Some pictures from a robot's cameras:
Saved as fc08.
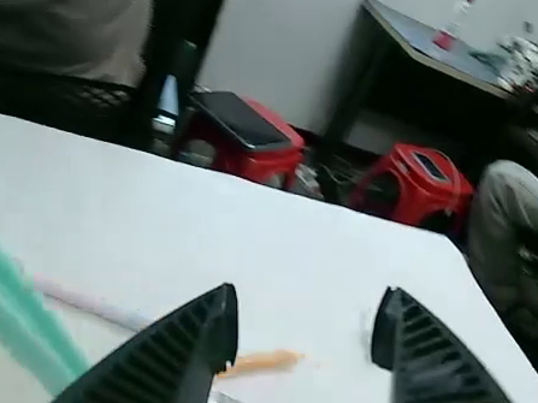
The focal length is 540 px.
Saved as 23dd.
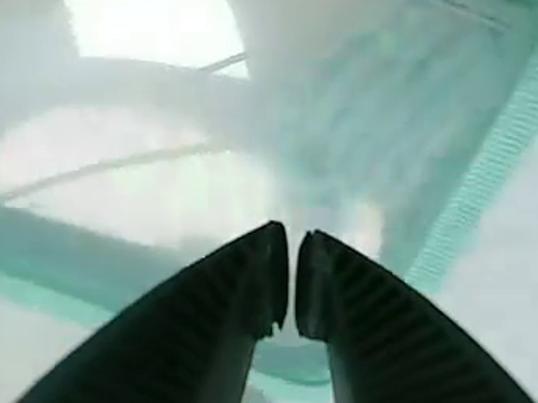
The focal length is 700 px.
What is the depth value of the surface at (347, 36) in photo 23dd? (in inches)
approx. 7.2 in
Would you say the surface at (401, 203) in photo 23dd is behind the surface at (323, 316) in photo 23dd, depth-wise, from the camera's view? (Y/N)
Y
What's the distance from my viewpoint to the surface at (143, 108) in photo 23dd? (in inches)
approx. 7.7 in
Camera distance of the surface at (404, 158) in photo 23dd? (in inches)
approx. 7.8 in
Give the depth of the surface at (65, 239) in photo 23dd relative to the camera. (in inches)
approx. 8.6 in
